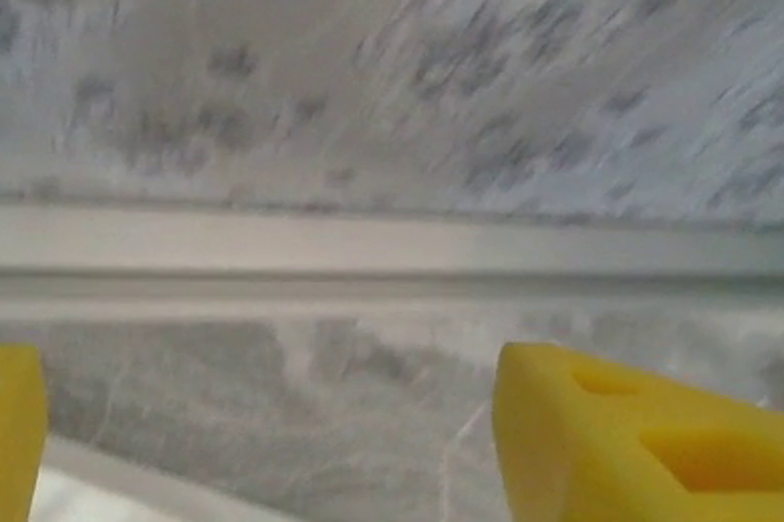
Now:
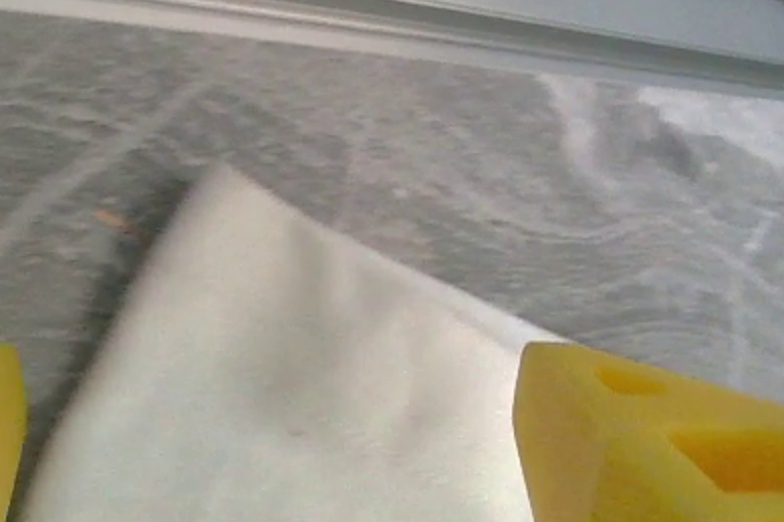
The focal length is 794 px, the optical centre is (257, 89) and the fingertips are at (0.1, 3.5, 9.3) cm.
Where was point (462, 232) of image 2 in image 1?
[192, 436]
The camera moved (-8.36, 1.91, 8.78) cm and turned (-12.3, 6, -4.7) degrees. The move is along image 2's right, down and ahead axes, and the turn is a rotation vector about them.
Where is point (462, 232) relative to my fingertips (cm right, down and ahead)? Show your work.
Same point in image 1: (192, 436)
Lens distortion: small
Corrected for the turn = (192, 436) rotated by (12.3, -6, 4.7) degrees = (94, 242)
Disparity in x = 94 − 462 = -368 px
Pixels from centre = 94 − 257 = -163 px
Depth = (focal length × move right − pixels from centre × move ahead) / disparity = (794 × (-8.36) − (-163) × 8.78) / (-368) = (-6637.84 − (-1431.14)) / (-368) = -5206.7 / (-368) = 14.1 cm
Right of the camera = (x − centre x) × depth / focal length = (462 − 257) × 14.1 / 794 = 3.6 cm
Down from the camera = (y − centre y) × depth / focal length = (232 − 89) × 14.1 / 794 = 2.5 cm
Offset = (right, down, depth) − fingertips = (3.6, 2.5, 14.1) − (0.1, 3.5, 9.3) = (3.5, -1.0, 4.8) cm
If I closed now, would that point be between the fingertips? no
